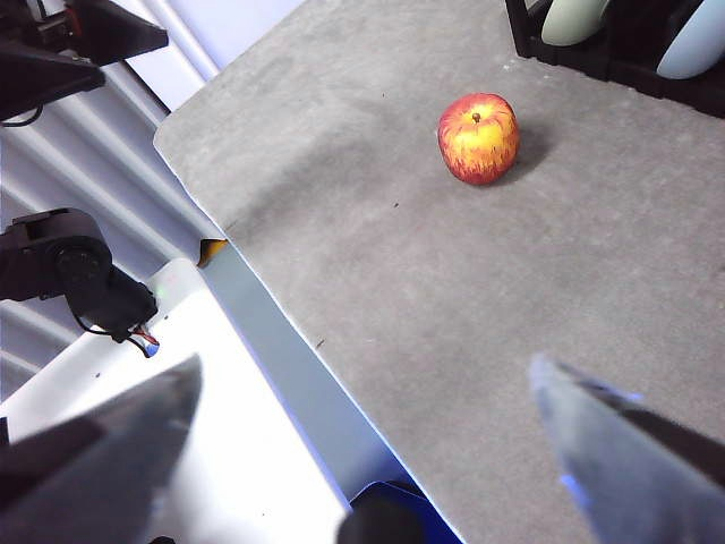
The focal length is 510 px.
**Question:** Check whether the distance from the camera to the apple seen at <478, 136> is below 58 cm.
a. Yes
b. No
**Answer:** a.

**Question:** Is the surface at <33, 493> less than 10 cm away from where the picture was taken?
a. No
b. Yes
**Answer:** b.

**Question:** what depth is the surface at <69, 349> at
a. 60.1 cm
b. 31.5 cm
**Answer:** a.

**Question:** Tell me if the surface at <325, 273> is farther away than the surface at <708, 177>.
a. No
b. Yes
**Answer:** b.

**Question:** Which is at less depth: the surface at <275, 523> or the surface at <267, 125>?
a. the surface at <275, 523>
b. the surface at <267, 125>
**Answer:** a.

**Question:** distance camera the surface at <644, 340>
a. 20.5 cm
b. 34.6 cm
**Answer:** b.

